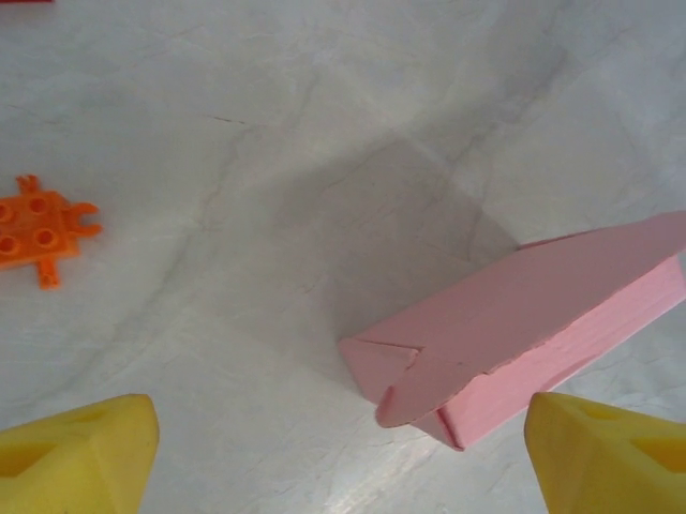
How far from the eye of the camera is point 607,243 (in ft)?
0.66

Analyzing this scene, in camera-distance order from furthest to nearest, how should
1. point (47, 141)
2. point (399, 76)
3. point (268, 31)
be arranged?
1. point (399, 76)
2. point (268, 31)
3. point (47, 141)

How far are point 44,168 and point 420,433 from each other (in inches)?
10.57

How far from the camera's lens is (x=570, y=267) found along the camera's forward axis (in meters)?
0.19

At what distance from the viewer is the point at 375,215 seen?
0.906 feet

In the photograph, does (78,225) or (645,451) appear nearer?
(645,451)

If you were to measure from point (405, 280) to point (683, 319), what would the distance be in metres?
0.25

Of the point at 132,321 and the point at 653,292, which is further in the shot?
the point at 132,321

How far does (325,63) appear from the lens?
0.915 feet

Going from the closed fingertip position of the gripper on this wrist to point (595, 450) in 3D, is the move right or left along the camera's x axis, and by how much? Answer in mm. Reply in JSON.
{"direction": "right", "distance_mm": 42}

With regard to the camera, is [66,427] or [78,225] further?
[78,225]

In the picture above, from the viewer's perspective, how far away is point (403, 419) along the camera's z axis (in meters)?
0.13

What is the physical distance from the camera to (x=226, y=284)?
0.24 m

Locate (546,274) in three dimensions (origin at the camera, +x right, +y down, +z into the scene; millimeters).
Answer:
(100, 8, 201)

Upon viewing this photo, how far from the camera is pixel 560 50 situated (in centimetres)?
34.0

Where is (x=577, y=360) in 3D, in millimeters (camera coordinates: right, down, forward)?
(106, 45, 184)

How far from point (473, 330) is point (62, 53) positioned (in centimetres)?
26.3

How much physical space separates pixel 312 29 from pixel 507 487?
0.33 metres

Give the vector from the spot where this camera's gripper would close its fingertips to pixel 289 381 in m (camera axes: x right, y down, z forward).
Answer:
(-0.029, 0.038, 0.155)

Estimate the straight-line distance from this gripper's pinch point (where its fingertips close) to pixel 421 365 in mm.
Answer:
76

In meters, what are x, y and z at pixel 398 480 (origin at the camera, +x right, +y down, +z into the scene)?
(0.038, 0.138, 0.260)

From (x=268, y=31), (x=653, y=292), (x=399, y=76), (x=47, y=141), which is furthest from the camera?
(x=399, y=76)

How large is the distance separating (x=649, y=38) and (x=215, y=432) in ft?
1.55

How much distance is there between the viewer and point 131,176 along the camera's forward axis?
237 mm

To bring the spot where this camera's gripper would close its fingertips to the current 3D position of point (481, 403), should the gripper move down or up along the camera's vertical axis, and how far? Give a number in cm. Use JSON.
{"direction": "down", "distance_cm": 2.3}

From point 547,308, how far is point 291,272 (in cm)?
14.5

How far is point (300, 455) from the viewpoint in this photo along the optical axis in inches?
9.65
